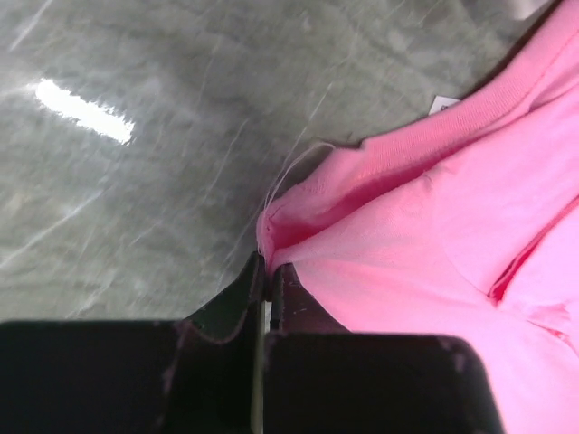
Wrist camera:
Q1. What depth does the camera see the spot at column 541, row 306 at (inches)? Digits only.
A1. 8.6

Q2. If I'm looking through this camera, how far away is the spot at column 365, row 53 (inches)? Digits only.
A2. 5.2

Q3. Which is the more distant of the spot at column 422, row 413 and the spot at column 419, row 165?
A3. spot at column 419, row 165

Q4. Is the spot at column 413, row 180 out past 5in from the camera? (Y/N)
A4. Y

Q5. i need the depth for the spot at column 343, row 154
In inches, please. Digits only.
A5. 5.8

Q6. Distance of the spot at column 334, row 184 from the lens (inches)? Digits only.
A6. 6.0

